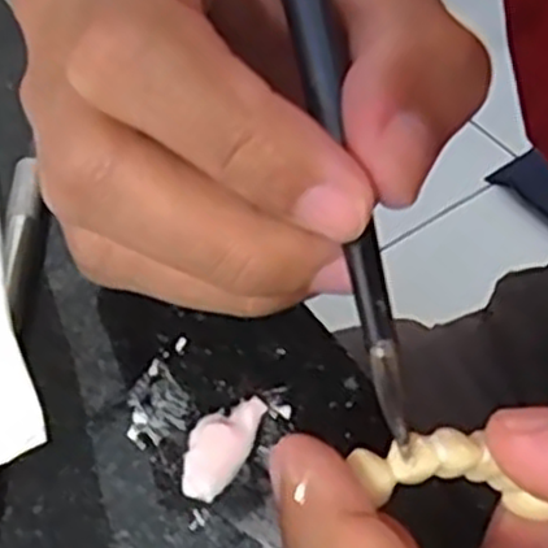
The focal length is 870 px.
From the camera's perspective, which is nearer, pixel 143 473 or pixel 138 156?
pixel 138 156

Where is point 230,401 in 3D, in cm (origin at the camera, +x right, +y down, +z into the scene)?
(-0.9, 2.6, 17.9)

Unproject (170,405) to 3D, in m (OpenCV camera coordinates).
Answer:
(-0.021, 0.027, 0.179)

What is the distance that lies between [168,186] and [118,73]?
0.066 feet

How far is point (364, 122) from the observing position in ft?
0.45

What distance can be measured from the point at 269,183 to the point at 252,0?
49 millimetres

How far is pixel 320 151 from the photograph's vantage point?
0.13 meters

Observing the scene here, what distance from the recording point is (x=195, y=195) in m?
0.13

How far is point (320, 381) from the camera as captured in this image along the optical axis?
181 millimetres

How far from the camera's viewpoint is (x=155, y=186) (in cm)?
13.3

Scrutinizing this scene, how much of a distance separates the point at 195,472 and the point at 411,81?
0.08 meters

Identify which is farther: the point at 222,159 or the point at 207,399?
the point at 207,399

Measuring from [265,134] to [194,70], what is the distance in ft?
0.04

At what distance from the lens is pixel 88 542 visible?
0.16 m

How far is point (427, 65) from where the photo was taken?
0.14m

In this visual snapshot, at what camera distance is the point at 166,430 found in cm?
17.6

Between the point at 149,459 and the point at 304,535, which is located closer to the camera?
the point at 304,535

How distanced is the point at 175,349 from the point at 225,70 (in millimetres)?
79

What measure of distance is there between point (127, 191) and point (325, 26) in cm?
5.2

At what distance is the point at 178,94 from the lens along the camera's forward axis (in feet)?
0.40

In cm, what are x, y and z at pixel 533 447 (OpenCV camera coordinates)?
(3.5, 2.3, 12.2)
